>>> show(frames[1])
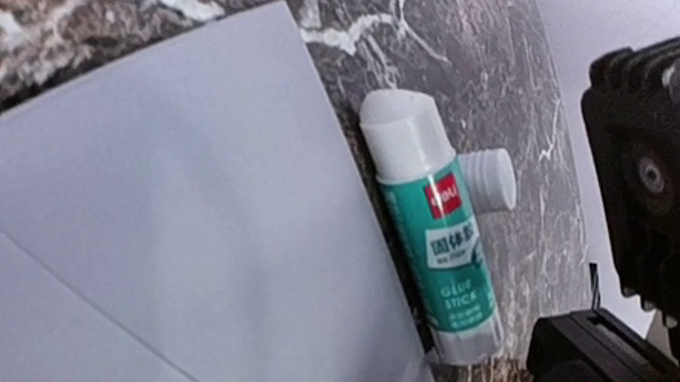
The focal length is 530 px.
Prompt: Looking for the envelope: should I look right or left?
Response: left

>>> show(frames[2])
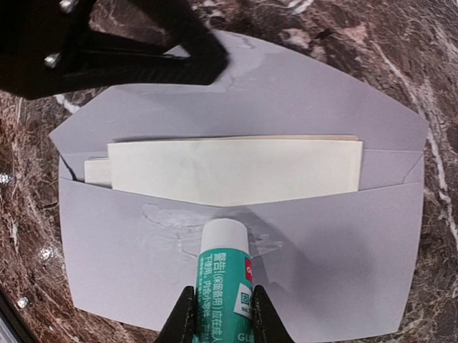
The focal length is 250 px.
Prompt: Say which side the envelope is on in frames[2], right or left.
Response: right

